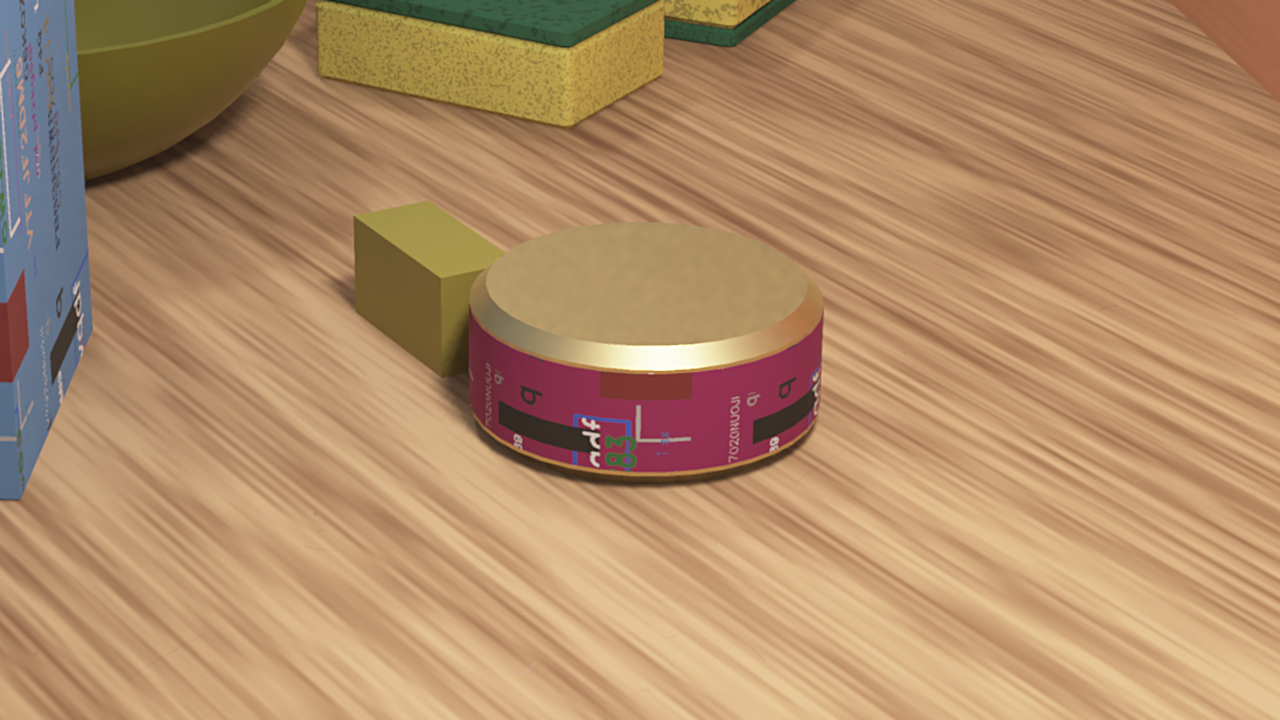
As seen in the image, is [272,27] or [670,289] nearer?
[670,289]

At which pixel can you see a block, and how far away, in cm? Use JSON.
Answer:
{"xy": [420, 280], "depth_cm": 80.5}

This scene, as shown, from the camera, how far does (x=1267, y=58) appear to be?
39.81 inches

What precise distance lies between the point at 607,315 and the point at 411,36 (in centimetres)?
25.4

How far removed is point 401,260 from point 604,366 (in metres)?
0.09

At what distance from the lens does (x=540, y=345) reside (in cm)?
74.6

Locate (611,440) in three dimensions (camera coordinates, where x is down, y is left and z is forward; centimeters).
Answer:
(1.9, 0.7, 74.6)

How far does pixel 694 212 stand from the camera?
2.991ft

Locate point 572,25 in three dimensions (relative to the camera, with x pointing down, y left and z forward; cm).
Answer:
(-9.9, 2.0, 96.0)

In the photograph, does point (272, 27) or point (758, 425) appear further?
point (272, 27)

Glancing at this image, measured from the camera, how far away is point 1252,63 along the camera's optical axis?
1.02 metres

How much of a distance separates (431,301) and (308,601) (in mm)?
124

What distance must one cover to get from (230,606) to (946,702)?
15.5cm

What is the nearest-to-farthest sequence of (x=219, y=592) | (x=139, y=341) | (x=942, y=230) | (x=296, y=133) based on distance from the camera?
(x=219, y=592)
(x=139, y=341)
(x=942, y=230)
(x=296, y=133)

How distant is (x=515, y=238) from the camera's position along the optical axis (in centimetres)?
89.2

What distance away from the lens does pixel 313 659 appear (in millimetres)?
676

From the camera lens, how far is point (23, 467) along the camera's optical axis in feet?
2.44

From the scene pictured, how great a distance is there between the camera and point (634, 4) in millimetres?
987
